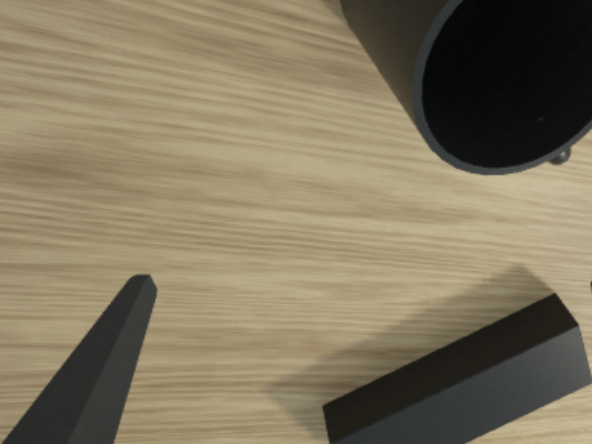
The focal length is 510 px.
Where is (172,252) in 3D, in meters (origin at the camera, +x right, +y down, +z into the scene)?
(-0.068, 0.016, 0.306)

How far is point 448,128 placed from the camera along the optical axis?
180 millimetres

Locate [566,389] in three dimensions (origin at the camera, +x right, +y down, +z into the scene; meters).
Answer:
(0.226, 0.139, 0.411)

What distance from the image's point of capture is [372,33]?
0.174m

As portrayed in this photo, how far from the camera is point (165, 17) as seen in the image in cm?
22.4

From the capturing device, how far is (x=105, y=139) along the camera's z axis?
0.257m

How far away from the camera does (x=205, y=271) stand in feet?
1.045

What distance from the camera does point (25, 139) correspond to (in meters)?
0.253

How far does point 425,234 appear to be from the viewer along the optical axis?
32.4 cm

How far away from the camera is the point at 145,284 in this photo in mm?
107

